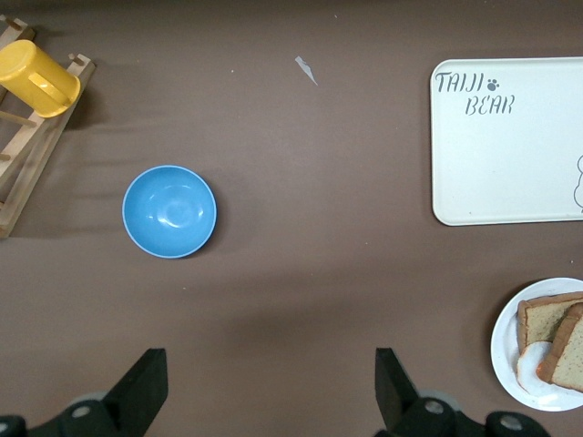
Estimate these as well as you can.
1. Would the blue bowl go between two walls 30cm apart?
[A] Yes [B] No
A
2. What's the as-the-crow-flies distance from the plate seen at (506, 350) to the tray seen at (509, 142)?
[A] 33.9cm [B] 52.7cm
A
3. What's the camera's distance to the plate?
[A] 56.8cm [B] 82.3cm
A
